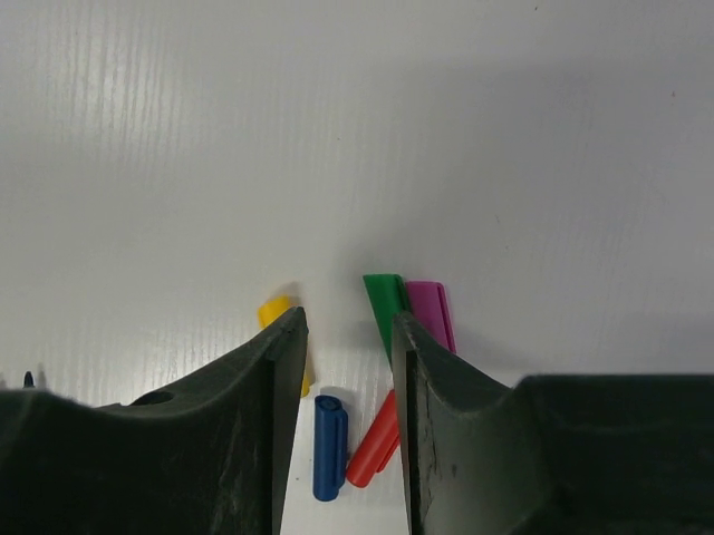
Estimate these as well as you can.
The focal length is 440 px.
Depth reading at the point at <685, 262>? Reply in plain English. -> Judging by eye, the point at <685, 262> is 0.169 metres from the camera.
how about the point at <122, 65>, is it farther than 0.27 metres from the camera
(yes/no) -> no
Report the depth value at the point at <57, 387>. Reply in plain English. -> The picture puts the point at <57, 387> at a depth of 0.186 metres.
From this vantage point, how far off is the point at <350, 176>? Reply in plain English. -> From where the picture was taken, the point at <350, 176> is about 0.171 metres away.
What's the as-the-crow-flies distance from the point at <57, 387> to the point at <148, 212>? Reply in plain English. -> The point at <57, 387> and the point at <148, 212> sit about 0.087 metres from each other.
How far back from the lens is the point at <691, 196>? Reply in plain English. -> Judging by eye, the point at <691, 196> is 0.166 metres from the camera.
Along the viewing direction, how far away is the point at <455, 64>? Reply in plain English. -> Relative to the camera, the point at <455, 64> sits at a depth of 0.165 metres.
